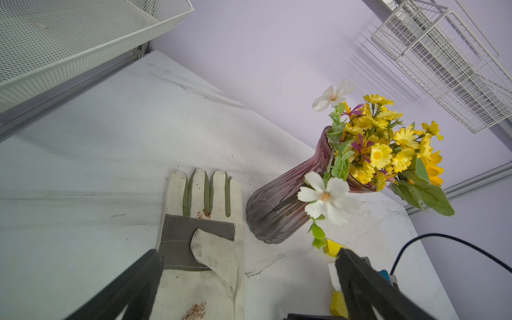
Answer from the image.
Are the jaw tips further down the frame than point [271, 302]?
no
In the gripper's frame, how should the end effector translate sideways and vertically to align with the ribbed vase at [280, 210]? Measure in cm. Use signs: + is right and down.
4.8, 12.1
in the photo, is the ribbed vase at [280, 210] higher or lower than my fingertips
higher
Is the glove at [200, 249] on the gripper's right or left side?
left
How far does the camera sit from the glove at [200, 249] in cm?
27.6
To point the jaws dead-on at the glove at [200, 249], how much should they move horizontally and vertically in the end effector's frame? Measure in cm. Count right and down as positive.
-7.9, 15.4
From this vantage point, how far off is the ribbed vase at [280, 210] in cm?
30.0
